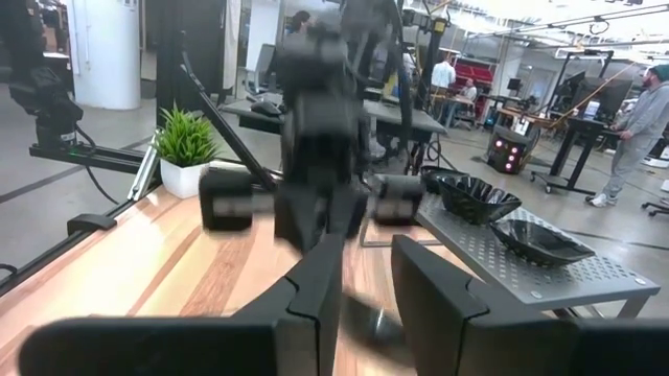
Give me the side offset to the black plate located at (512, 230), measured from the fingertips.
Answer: 20.7cm right
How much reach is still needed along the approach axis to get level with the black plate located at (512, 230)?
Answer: 27.1cm
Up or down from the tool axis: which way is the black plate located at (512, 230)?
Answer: down
